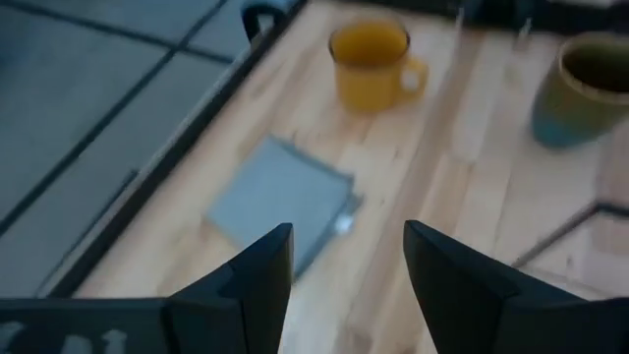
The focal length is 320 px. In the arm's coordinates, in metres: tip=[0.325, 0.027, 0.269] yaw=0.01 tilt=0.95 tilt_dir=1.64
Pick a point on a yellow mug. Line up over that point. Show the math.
Yellow mug: at (380, 74)
Going straight down, the gripper lands at: (350, 344)
Offset right in the picture ~ 0.060 m
Offset up in the picture ~ 0.313 m
Picture right, in the arm's axes = (cos(yaw), sin(yaw)) = (cos(0.01), sin(0.01)) = (1.000, 0.010)
Picture up, in the arm's axes = (-sin(yaw), cos(yaw)) = (-0.010, 1.000)
Move = offset right * picture right + offset up * picture up = 0.060 * (1.000, 0.010) + 0.313 * (-0.010, 1.000) = (0.057, 0.314) m
Goal = tip + move = (0.325, 0.027) + (0.057, 0.314) = (0.382, 0.341) m
Length of the move = sqrt(0.057**2 + 0.314**2) = 0.319 m
Lined up before the move (within 0.02 m)? 0.319 >= 0.02, so no
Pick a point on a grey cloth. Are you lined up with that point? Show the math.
Grey cloth: at (285, 190)
Going straight down, the gripper lands at: (350, 344)
Offset right in the picture ~ -0.076 m
Offset up in the picture ~ 0.185 m
Picture right, in the arm's axes = (cos(yaw), sin(yaw)) = (cos(0.01), sin(0.01)) = (1.000, 0.010)
Picture up, in the arm's axes = (-sin(yaw), cos(yaw)) = (-0.010, 1.000)
Move = offset right * picture right + offset up * picture up = -0.076 * (1.000, 0.010) + 0.185 * (-0.010, 1.000) = (-0.078, 0.184) m
Goal = tip + move = (0.325, 0.027) + (-0.078, 0.184) = (0.247, 0.211) m
Length of the move = sqrt((-0.078)**2 + 0.184**2) = 0.200 m
Lined up (within 0.02 m)? 0.200 >= 0.02, so no
